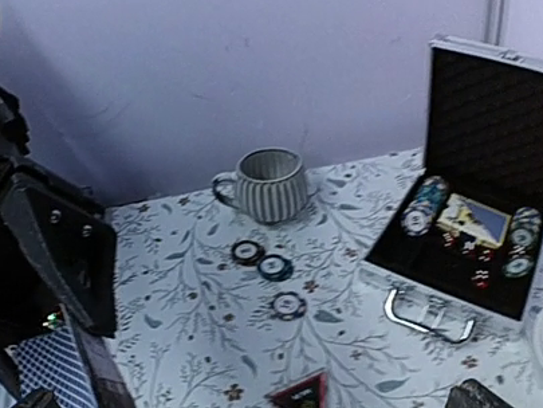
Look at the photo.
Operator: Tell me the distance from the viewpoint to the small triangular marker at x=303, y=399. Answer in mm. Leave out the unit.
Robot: 425
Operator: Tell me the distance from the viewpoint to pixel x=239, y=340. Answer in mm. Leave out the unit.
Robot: 489
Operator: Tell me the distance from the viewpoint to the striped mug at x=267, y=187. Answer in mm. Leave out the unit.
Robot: 582
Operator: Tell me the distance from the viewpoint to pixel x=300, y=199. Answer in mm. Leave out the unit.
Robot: 614
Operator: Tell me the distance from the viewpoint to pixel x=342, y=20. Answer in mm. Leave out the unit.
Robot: 661
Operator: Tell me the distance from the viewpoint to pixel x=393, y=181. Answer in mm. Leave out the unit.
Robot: 690
